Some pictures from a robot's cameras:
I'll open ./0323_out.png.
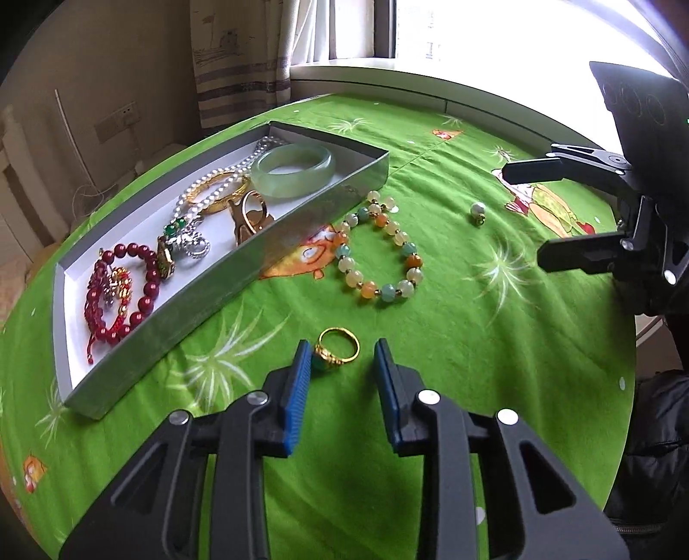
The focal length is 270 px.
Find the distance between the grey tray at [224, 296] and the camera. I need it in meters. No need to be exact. 0.15
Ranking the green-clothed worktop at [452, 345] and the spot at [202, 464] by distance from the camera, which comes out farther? green-clothed worktop at [452, 345]
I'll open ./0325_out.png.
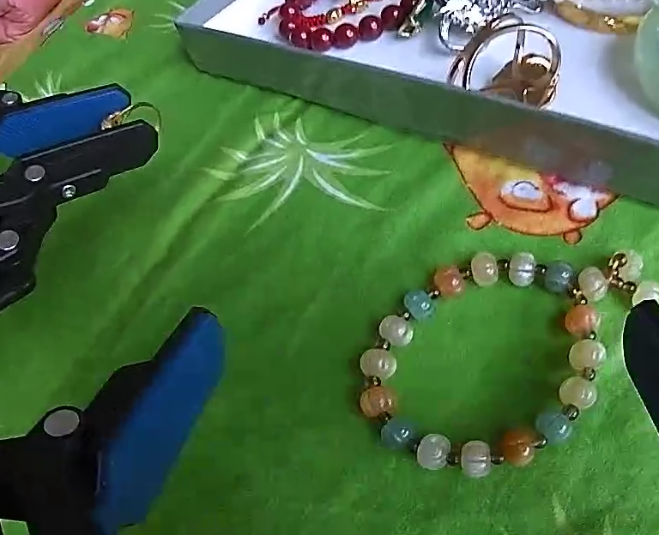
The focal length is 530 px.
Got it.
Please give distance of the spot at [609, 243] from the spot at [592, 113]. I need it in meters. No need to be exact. 0.06
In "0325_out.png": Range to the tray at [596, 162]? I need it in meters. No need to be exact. 0.15
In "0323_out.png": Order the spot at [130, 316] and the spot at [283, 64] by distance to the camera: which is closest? spot at [130, 316]
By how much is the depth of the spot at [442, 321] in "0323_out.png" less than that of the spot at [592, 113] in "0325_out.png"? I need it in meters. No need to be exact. 0.03
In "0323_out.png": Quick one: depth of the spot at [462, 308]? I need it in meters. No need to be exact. 0.15
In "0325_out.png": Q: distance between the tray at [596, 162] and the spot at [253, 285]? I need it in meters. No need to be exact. 0.12
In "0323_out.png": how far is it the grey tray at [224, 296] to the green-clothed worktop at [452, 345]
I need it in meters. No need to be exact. 0.13
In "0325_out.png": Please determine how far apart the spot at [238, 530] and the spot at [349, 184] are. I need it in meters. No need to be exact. 0.13
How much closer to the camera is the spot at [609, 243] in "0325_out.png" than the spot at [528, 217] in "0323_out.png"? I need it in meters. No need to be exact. 0.05
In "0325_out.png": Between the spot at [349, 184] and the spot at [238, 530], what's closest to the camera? spot at [238, 530]
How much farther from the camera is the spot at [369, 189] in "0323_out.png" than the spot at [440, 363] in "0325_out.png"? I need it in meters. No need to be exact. 0.05
